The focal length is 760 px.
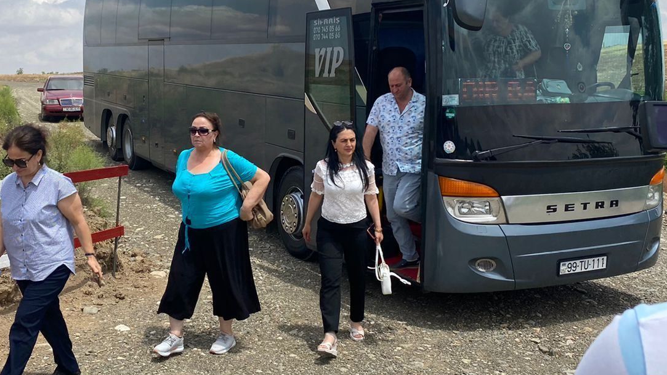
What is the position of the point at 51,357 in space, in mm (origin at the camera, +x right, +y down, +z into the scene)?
(-2067, 1248, 5492)

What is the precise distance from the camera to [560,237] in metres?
6.27

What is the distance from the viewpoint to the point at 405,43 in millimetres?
7196

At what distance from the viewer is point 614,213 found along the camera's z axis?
655 cm

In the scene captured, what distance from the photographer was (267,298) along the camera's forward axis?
695cm

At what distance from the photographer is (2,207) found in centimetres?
466

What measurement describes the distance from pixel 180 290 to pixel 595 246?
3.40 m

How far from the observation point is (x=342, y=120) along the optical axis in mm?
7030

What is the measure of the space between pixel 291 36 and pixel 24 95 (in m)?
36.3

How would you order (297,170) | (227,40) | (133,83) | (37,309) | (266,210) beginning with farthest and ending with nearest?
(133,83) → (227,40) → (297,170) → (266,210) → (37,309)

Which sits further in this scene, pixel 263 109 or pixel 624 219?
pixel 263 109

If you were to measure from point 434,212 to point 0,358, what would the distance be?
11.4ft

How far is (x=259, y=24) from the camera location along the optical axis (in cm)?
873

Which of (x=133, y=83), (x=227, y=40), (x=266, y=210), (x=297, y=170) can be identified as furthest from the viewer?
(x=133, y=83)

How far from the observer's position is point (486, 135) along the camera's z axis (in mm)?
6031

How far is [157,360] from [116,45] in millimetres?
10277

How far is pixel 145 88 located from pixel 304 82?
19.0 ft

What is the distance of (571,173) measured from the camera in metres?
6.20

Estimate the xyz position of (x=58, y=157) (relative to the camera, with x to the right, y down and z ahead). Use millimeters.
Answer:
(-3826, -415, 10315)

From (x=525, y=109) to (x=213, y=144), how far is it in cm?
248

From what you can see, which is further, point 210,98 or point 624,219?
point 210,98

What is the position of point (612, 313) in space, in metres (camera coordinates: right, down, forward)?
(2.41, 1.08, 6.85)

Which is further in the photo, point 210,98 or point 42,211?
point 210,98
